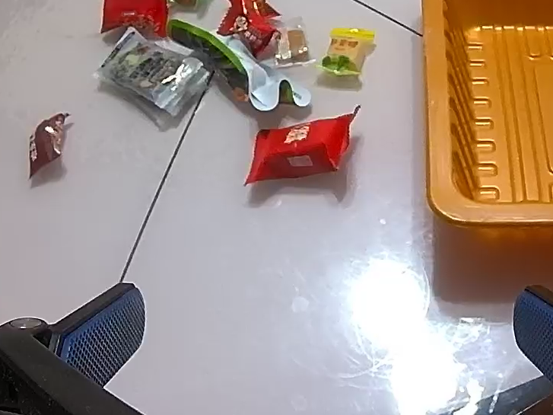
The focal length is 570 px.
In a photo editor, should I drag the red packet at column 302, row 148 right or left to bring it horizontally closer to the grey pouch? Format: JSON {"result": "left"}
An instruction says 'move ___ from the grey pouch to reach the red packet at column 302, row 148' in the camera's view. Which word would make it wrong, right or left? Format: JSON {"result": "left"}
